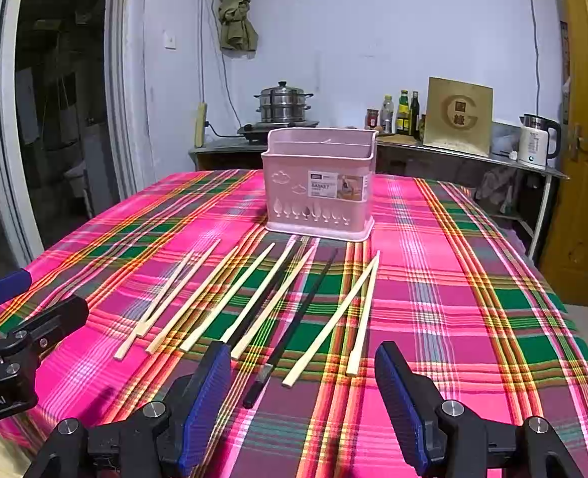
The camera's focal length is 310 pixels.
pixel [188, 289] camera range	30.9 cm
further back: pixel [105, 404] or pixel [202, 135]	Pixel [202, 135]
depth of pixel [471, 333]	22.7 cm
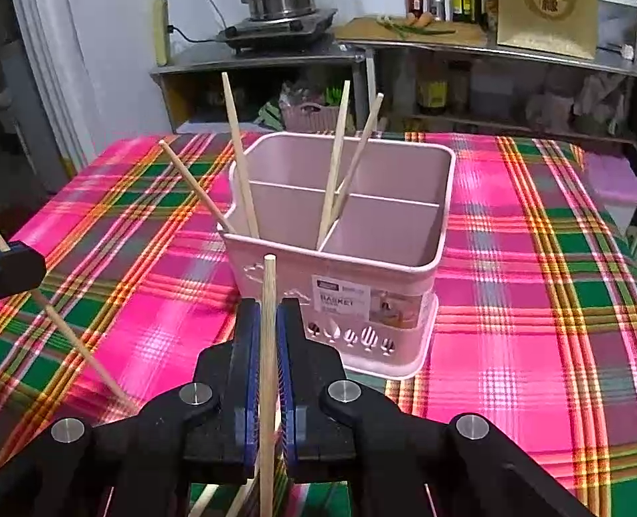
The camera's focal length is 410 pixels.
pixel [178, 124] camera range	138.8 cm
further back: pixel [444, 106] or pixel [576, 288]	Pixel [444, 106]
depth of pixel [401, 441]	7.0 cm
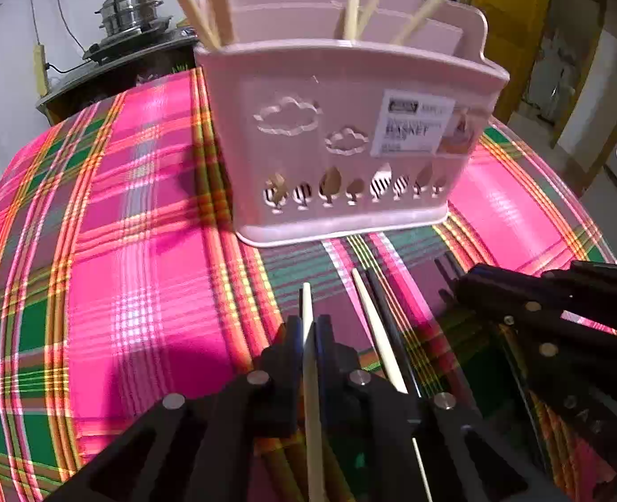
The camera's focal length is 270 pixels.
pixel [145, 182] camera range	18.6 cm
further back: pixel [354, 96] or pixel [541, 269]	Pixel [541, 269]
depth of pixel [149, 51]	62.4 cm
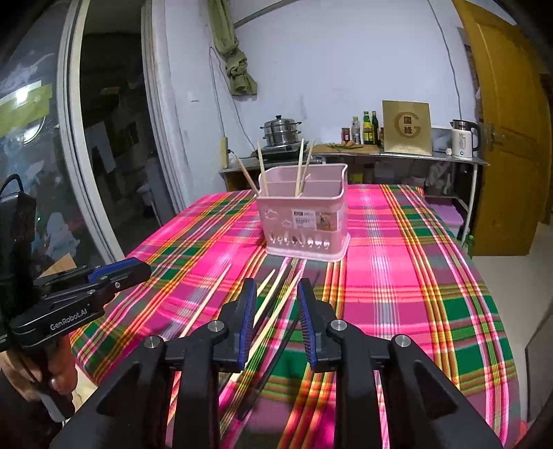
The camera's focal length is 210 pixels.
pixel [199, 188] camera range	131.9 cm
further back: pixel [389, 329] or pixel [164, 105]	Pixel [164, 105]
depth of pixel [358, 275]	29.1 cm
